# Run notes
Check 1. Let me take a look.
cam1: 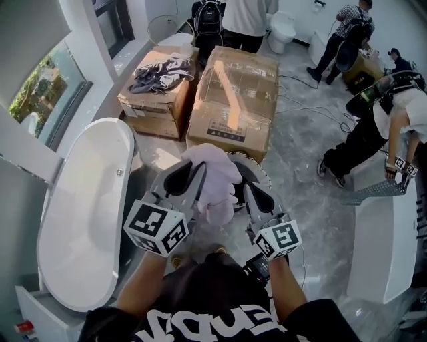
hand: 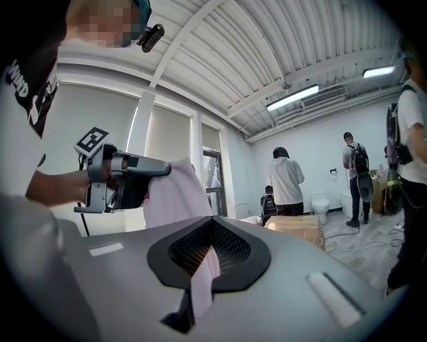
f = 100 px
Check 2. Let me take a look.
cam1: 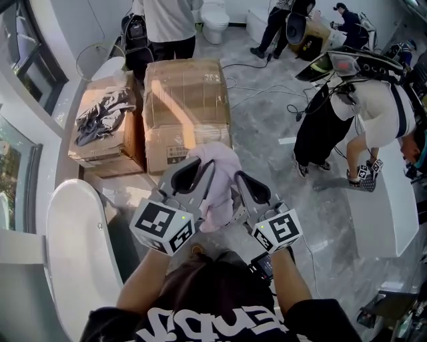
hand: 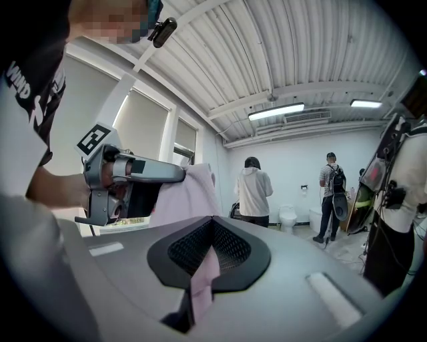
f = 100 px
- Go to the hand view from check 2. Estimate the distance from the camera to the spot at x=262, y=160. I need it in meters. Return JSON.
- {"value_m": 2.88}
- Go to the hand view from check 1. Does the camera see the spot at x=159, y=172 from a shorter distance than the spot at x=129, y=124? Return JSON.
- {"value": true}
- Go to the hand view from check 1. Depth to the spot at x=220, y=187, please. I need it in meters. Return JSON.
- {"value_m": 2.27}
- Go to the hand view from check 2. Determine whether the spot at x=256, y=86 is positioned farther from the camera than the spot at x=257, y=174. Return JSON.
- {"value": true}
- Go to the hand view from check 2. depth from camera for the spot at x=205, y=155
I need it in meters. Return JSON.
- {"value_m": 2.27}
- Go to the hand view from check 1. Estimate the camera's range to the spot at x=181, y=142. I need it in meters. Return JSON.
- {"value_m": 1.66}
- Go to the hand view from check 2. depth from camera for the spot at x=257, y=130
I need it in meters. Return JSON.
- {"value_m": 2.72}
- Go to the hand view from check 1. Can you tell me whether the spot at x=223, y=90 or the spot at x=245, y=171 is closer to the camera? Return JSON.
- {"value": "spot at x=223, y=90"}
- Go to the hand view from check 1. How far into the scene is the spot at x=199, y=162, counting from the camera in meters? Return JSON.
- {"value_m": 1.61}
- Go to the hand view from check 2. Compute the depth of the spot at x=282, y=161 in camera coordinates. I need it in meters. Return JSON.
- {"value_m": 2.58}
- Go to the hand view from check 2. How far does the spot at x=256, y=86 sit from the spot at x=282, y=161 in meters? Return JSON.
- {"value_m": 2.07}
